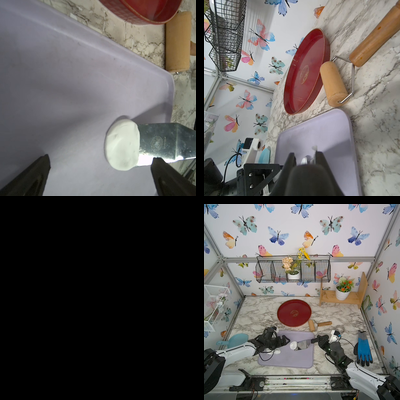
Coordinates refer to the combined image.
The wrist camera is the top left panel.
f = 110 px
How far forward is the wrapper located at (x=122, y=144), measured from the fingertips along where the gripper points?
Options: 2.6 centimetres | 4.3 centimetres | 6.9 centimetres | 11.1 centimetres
4.3 centimetres
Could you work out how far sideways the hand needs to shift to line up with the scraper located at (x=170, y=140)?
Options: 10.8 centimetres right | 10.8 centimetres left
10.8 centimetres right
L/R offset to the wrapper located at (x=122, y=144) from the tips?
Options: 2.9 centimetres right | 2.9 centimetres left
2.9 centimetres right
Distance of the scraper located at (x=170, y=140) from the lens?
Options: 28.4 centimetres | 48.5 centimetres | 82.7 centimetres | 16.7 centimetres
16.7 centimetres
